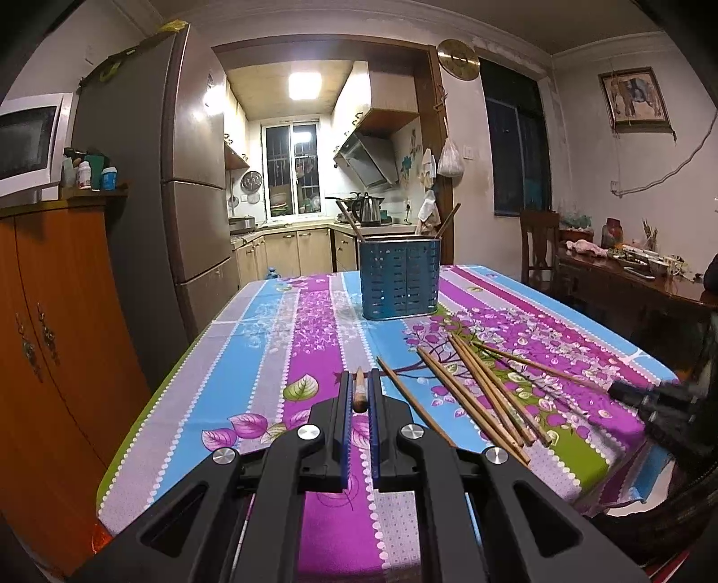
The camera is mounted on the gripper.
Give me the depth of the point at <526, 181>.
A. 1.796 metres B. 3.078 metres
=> A.
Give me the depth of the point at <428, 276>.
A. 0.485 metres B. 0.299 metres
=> A.
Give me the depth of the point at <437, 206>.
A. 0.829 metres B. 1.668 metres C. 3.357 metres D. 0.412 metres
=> B.
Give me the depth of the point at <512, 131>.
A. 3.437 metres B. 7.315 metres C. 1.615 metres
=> C.
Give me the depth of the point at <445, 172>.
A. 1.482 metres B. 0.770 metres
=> A.
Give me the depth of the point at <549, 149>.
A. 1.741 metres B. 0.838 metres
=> A.
